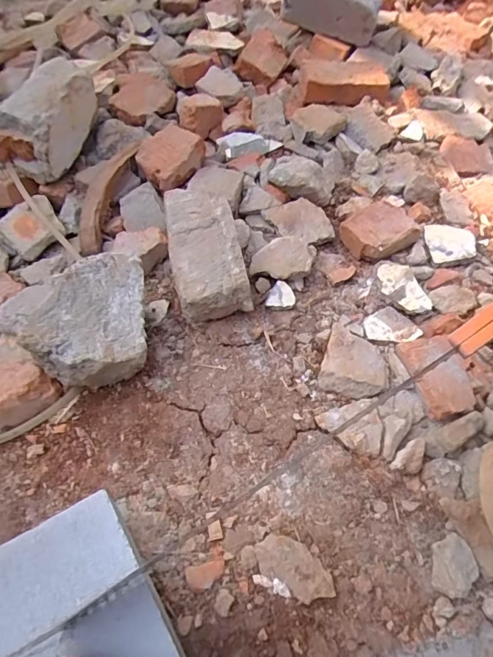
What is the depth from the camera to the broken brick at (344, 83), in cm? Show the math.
Opposite edges: (298, 81), (390, 85)
Physical size across the view ≈ 17.7 cm
Size in pixels = √((390 - 298)² + (85 - 81)²) = 92 px
Focal length ≈ 440 px
Distance = focal length · physical size / size in pixels = 440 · 17.7 / 92 = 84.7 cm
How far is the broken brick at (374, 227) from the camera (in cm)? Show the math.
Opposite edges: (346, 249), (410, 217)
Physical size across the view ≈ 11.2 cm
Size in pixels = √((410 - 346)² + (249 - 217)²) = 72 px
Distance = focal length · physical size / size in pixels = 440 · 11.2 / 72 = 68.4 cm
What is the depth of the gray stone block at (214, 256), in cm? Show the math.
Opposite edges: (187, 190), (219, 319)
Physical size across the view ≈ 18.2 cm
Size in pixels = √((219 - 187)² + (319 - 190)²) = 133 px
Distance = focal length · physical size / size in pixels = 440 · 18.2 / 133 = 60.2 cm
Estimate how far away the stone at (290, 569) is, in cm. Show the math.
Opposite edges: (258, 543), (334, 597)
Physical size across the view ≈ 9.1 cm
Size in pixels = √((334 - 258)² + (597 - 543)²) = 93 px
Distance = focal length · physical size / size in pixels = 440 · 9.1 / 93 = 43.1 cm
